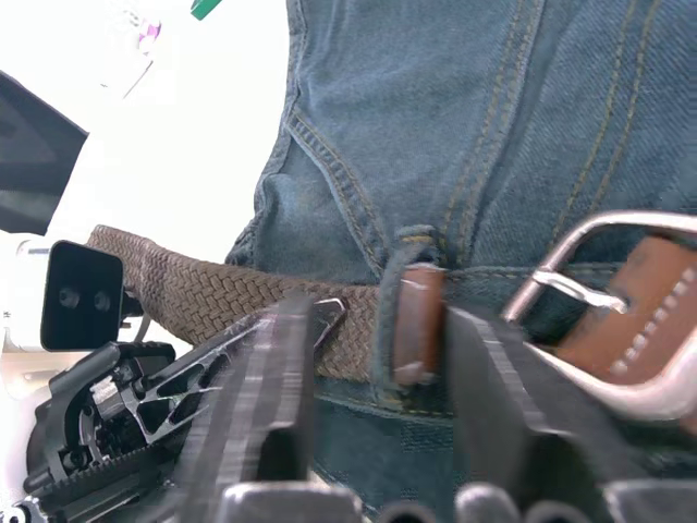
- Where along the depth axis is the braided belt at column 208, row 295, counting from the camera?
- 6.6 in
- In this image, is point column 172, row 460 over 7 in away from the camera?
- No
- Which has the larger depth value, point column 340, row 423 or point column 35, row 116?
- Point column 35, row 116
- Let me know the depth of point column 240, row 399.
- 2.6 in
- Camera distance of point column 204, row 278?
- 6.7 in
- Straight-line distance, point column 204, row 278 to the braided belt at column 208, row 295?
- 0.3 in
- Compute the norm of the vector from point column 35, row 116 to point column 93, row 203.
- 16.5 in
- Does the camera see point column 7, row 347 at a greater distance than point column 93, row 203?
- No
